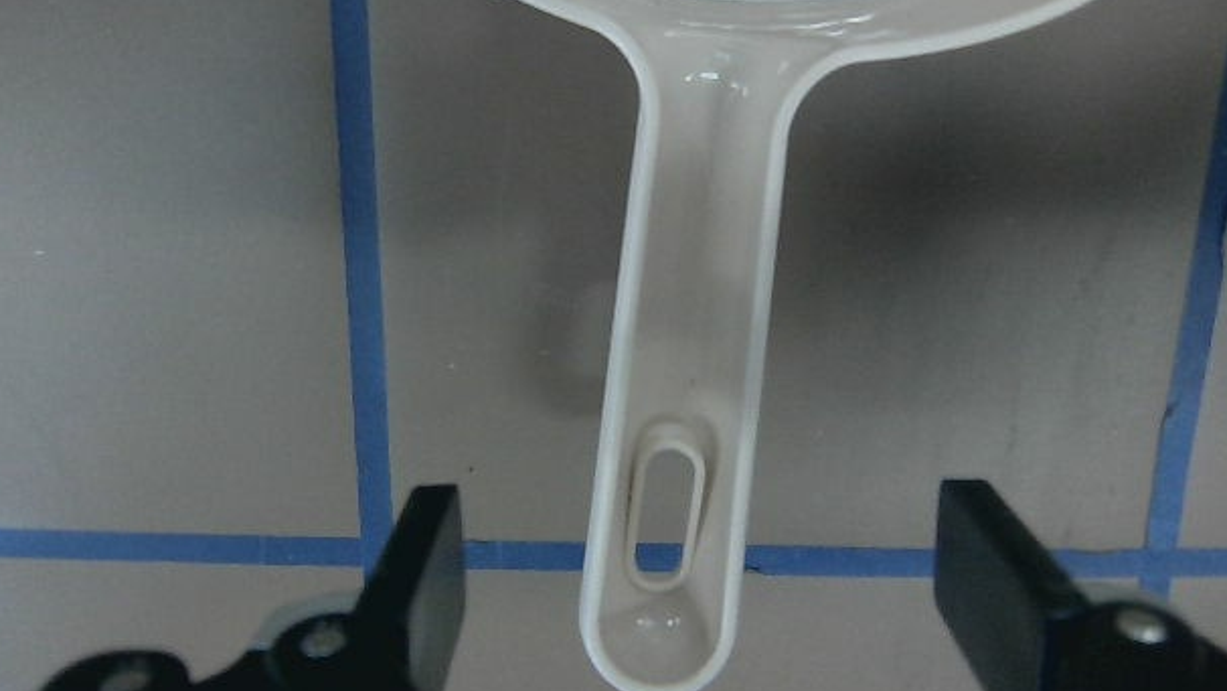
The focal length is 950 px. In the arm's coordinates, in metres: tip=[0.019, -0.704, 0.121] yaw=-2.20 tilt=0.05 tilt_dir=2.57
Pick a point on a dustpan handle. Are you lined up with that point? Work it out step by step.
Dustpan handle: at (677, 404)
Where the gripper would land: (690, 417)
Error right in the image: about -0.003 m
Error up in the image: about 0.003 m
Image right, in the arm's axes = (cos(yaw), sin(yaw)) = (cos(-2.20), sin(-2.20)) = (-0.589, -0.808)
Image up, in the arm's axes = (-sin(yaw), cos(yaw)) = (0.808, -0.589)
Move = error right * image right + error up * image up = -0.003 * (-0.589, -0.808) + 0.003 * (0.808, -0.589) = (0.004, 0.001) m
Target = tip + move = (0.019, -0.704) + (0.004, 0.001) = (0.023, -0.703) m
Length of the move = sqrt(0.004^2 + 0.001^2) = 0.004 m
Lined up (within 0.02 m)? 0.004 < 0.02, so yes
